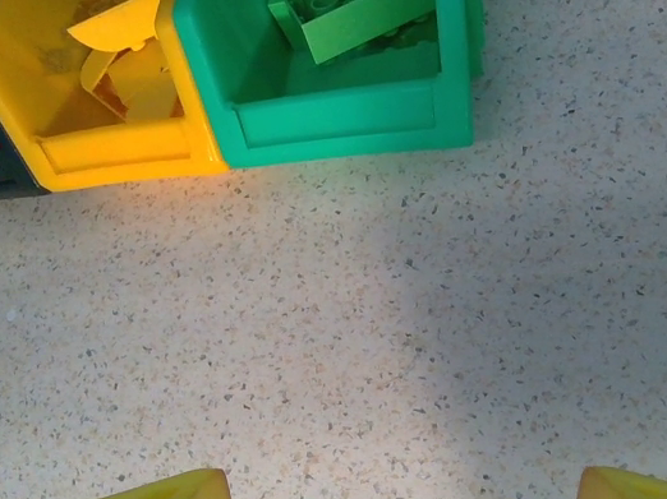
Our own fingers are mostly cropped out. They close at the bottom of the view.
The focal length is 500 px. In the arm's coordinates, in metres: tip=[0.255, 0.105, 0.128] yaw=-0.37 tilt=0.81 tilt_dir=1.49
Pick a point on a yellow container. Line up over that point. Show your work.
Yellow container: pixel (74, 143)
Going straight down, the gripper lands at: (487, 479)
Error right in the picture ≈ -0.196 m
Error up in the picture ≈ 0.166 m
Picture right, in the arm's axes = (cos(yaw), sin(yaw)) = (cos(-0.37), sin(-0.37)) = (0.932, -0.362)
Picture up, in the arm's axes = (-sin(yaw), cos(yaw)) = (0.362, 0.932)
Move = error right × picture right + error up × picture up = -0.196 × (0.932, -0.362) + 0.166 × (0.362, 0.932) = (-0.123, 0.226) m
New position = tip + move = (0.255, 0.105) + (-0.123, 0.226) = (0.132, 0.331) m
Length of the move = √((-0.123)² + 0.226²) = 0.257 m
Lined up to begin with (within 0.02 m)? 0.257 ≥ 0.02, so no
